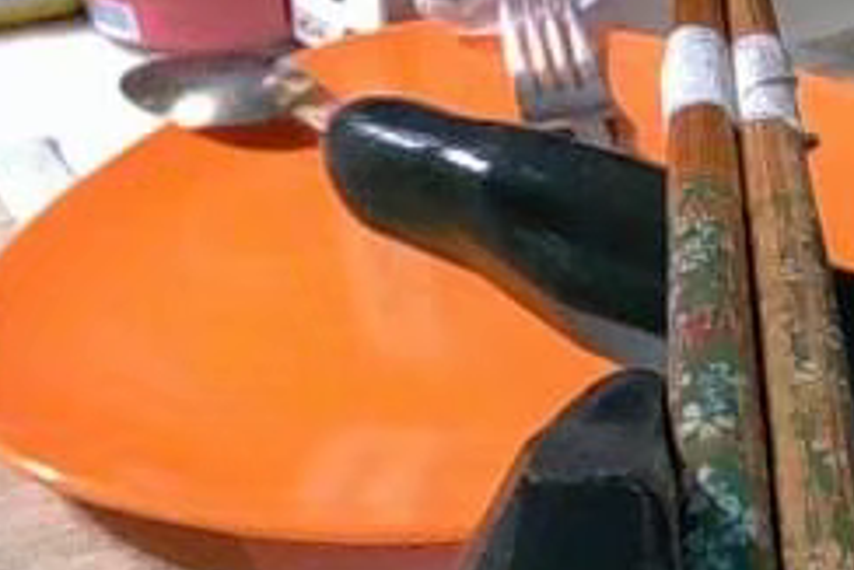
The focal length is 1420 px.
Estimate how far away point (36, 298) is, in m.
0.307
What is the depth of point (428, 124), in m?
0.166
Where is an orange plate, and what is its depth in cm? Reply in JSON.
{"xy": [194, 351], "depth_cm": 29.5}
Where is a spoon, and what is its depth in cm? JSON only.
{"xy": [250, 89], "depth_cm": 39.9}
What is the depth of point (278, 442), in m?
0.266
